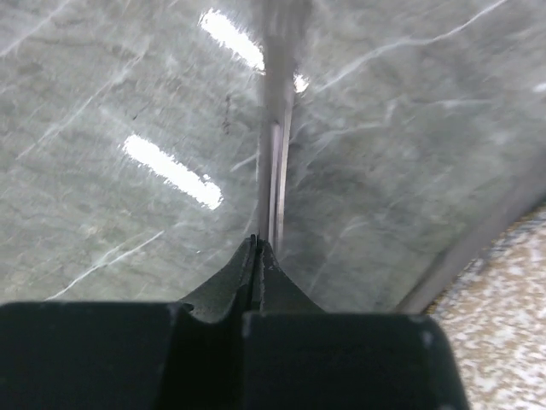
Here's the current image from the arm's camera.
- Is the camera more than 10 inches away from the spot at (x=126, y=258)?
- no
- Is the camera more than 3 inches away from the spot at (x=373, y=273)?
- yes
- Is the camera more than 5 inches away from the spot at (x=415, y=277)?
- yes
